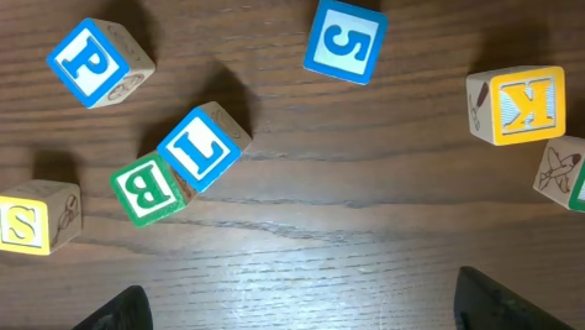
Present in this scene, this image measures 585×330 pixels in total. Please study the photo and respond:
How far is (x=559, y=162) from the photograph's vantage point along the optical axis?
0.620 ft

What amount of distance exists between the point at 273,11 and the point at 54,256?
19.2 cm

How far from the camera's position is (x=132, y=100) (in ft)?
0.698

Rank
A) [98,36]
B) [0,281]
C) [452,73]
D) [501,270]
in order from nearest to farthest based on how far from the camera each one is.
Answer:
[98,36] < [452,73] < [501,270] < [0,281]

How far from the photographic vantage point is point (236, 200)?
0.729ft

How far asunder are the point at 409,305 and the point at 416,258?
3.0 cm

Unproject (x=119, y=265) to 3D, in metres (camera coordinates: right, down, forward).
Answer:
(-0.104, 0.060, 0.238)

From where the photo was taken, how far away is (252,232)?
0.226 m

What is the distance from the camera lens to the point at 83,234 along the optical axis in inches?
9.22

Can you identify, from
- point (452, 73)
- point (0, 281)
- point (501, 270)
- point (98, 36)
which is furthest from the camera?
point (0, 281)

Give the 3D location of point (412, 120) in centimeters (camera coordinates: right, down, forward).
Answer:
(6.1, -2.3, 20.5)

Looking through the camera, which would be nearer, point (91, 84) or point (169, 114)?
point (91, 84)

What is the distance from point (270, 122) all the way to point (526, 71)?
11.9 cm

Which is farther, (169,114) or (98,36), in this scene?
(169,114)

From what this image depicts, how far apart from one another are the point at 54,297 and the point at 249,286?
124 mm

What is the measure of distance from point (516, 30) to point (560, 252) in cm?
12.1

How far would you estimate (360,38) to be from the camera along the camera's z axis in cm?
16.9

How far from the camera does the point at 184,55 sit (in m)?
0.205

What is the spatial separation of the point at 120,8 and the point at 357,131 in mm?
136

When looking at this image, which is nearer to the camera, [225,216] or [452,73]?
[452,73]

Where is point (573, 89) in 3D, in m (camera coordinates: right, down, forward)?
(0.138, -0.037, 0.195)

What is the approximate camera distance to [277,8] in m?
0.196

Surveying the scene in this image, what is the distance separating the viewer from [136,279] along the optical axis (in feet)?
0.785
